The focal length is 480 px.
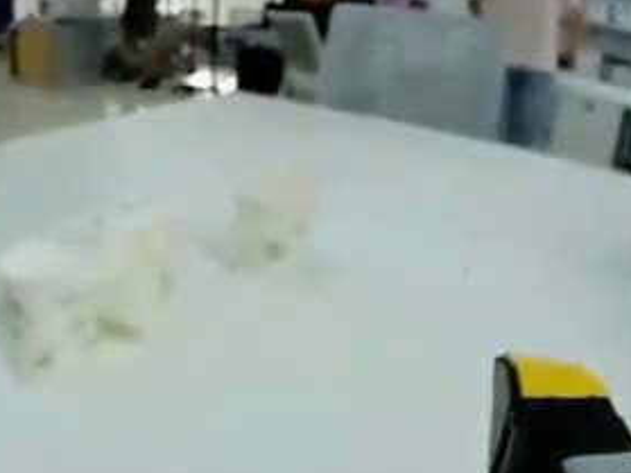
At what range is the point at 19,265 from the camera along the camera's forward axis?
9.41 inches

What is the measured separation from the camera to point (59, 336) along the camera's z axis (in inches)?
10.06

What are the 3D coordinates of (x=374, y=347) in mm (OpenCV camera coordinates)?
(46, 84, 357)

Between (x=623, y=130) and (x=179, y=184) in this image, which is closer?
(x=179, y=184)

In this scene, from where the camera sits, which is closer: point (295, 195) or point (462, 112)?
point (295, 195)

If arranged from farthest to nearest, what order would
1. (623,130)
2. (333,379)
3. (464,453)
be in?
1. (623,130)
2. (333,379)
3. (464,453)

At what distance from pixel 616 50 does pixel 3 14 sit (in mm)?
7064

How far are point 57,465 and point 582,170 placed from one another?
3.152 feet

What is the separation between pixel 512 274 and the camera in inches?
18.59

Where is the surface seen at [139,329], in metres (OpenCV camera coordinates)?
(-0.125, 0.071, 0.330)

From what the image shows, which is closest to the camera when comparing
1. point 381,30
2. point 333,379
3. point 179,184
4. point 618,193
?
point 333,379

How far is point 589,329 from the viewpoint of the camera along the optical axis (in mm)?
388

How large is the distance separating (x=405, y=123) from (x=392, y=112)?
0.041m

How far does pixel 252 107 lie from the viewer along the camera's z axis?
105.6cm

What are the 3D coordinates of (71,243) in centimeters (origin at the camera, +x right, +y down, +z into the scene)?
(-18.2, 1.0, 32.8)

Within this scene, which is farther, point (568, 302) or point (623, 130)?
point (623, 130)

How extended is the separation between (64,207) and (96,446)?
345mm

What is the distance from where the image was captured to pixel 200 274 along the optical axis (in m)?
0.416

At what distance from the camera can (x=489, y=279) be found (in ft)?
1.513

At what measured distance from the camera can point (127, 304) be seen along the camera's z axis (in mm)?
317

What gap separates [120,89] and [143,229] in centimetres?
505.9

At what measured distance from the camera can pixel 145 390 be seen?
11.15 inches

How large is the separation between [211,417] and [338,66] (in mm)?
960
